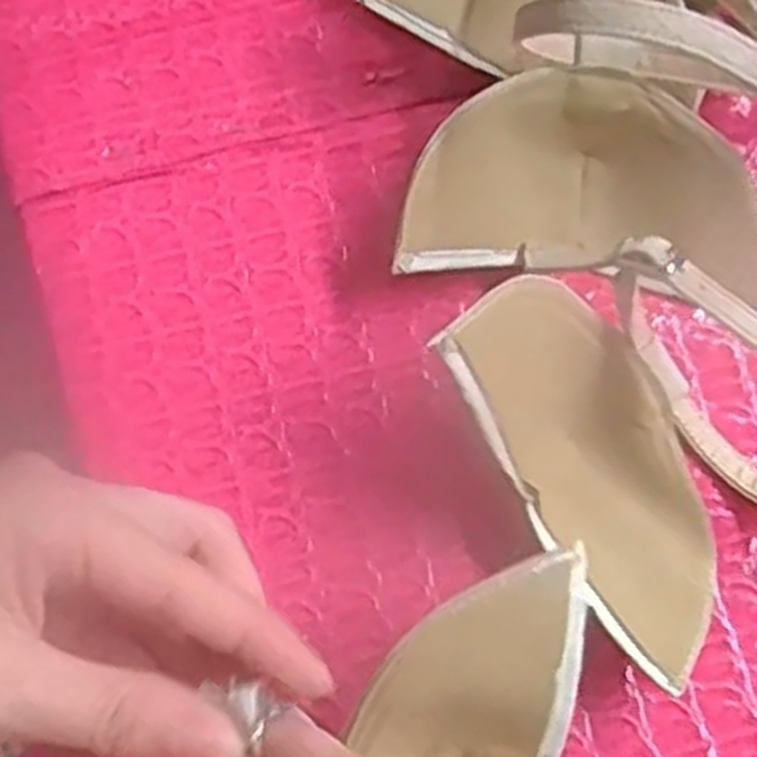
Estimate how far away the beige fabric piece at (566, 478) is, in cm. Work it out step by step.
Opposite edges: (479, 299), (688, 680)
Real size ~ 12.1 cm
Size in the image = sqrt((688 - 479)**2 + (680 - 299)**2) = 435 px
Focal length ~ 1050 px
Depth = focal length * real size / size in the image = 1050 * 12.1 / 435 = 29.2 cm
